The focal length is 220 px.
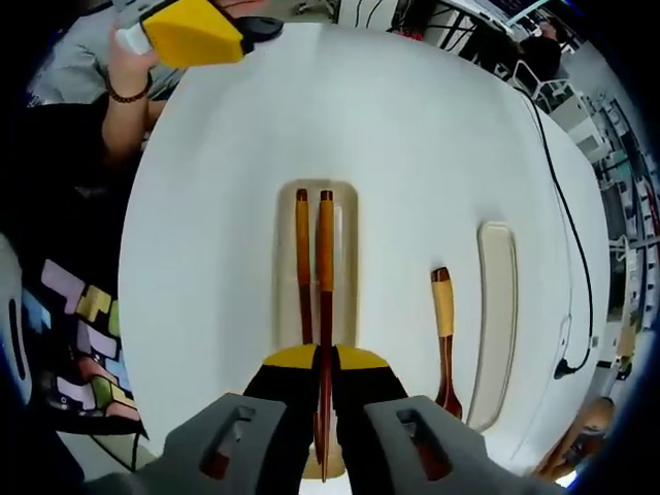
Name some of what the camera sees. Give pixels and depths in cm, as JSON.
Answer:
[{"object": "chopstick", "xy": [325, 309], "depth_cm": 12.4}, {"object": "case", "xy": [349, 211], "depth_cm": 15.6}, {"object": "white table", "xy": [237, 125], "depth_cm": 16.1}, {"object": "lid", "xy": [497, 319], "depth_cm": 15.2}, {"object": "spoon", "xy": [444, 335], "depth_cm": 14.3}]

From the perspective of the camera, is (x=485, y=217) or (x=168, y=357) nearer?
(x=168, y=357)

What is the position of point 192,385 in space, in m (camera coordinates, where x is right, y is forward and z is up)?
(-0.112, 0.127, -0.115)

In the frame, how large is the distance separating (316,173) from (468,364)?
21.4cm

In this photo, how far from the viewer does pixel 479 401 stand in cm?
14.0

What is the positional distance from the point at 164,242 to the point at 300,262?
4.58 inches

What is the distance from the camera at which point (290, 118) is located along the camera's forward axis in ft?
0.540

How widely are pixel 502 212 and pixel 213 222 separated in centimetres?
26.9

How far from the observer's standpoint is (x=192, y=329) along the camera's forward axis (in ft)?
0.443

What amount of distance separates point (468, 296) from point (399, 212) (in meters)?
0.095

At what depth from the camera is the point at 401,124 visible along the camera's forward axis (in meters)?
0.172

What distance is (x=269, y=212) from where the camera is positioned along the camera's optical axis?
15.2cm

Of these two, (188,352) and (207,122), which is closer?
(188,352)

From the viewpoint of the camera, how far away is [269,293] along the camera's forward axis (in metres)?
0.144

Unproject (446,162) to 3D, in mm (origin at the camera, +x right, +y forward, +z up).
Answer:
(111, 170, 79)

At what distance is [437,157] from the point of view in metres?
0.170

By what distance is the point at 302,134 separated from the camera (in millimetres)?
163
